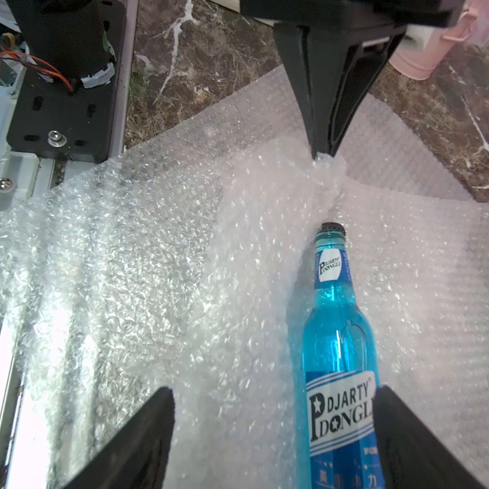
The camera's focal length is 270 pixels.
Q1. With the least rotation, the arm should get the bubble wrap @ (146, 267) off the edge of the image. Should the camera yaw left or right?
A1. Right

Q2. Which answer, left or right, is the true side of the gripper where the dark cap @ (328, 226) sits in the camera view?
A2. Right

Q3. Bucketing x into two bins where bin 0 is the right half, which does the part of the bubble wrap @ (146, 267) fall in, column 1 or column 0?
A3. Column 1

